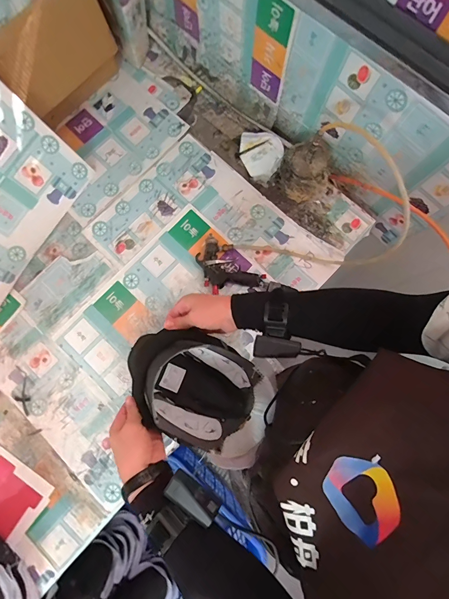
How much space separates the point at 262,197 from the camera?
2.764ft

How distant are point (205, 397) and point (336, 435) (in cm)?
31.2

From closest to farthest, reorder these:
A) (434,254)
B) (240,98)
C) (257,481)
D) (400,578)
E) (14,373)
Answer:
1. (400,578)
2. (257,481)
3. (434,254)
4. (14,373)
5. (240,98)

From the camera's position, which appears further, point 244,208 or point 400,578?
point 244,208

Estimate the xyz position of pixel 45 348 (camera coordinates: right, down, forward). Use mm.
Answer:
(-434, 118, 783)

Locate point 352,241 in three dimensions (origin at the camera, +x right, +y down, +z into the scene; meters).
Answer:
(0.326, -0.147, 0.824)

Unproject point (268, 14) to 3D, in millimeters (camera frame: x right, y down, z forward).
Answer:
(85, -554, 628)

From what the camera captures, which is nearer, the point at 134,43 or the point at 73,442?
the point at 73,442

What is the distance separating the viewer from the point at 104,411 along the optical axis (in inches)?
29.66

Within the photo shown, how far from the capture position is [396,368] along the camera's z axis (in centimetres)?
30.9

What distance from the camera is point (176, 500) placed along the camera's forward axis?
0.399 m

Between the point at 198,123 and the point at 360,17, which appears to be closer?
the point at 360,17

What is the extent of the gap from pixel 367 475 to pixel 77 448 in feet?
2.185

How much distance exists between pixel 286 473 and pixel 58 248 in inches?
29.93

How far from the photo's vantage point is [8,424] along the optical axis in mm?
760

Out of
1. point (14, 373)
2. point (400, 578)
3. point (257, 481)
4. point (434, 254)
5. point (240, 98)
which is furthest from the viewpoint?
point (240, 98)

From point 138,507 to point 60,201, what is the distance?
2.404ft

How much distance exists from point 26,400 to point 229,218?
656 millimetres

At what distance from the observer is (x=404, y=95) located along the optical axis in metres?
0.563

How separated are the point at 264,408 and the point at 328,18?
694 mm

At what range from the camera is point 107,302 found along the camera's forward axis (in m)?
0.796

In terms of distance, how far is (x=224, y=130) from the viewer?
2.889 ft

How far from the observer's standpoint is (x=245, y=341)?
0.777 metres
